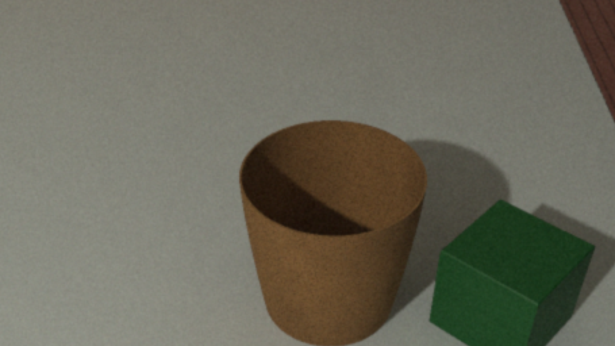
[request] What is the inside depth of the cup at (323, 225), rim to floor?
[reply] approx. 9 cm
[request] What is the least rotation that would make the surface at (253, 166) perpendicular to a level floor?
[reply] approx. 4 degrees
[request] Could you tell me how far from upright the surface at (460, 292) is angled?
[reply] approx. 0 degrees
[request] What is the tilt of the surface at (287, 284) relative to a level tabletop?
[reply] approx. 83 degrees
